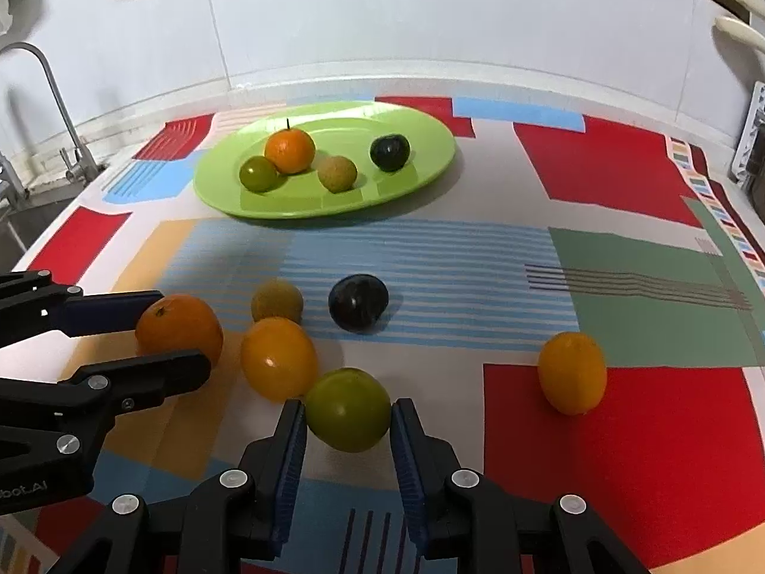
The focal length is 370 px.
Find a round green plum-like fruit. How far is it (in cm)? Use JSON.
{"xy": [349, 409], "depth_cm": 11.1}
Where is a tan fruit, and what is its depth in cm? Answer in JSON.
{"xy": [337, 174], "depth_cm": 23.7}
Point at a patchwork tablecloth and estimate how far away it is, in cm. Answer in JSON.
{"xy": [640, 438], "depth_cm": 11.9}
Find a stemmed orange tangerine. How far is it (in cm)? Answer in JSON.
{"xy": [289, 152], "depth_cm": 25.7}
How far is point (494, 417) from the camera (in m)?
0.14
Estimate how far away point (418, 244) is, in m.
0.21
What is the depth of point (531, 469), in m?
0.12
